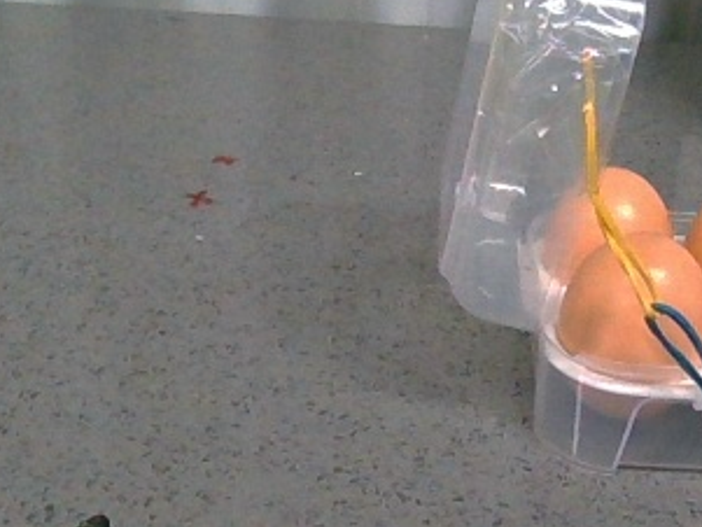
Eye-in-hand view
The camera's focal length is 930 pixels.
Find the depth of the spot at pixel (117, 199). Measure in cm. It's 41.4 cm away.
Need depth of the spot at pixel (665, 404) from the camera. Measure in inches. The depth is 9.4 in.
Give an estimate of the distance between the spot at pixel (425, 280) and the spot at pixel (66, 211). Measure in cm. roughly 15.8 cm
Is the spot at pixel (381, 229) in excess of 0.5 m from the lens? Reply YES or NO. NO
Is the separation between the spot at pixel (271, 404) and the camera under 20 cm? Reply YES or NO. NO
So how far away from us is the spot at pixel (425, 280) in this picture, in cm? Somewhere near 35.2 cm.
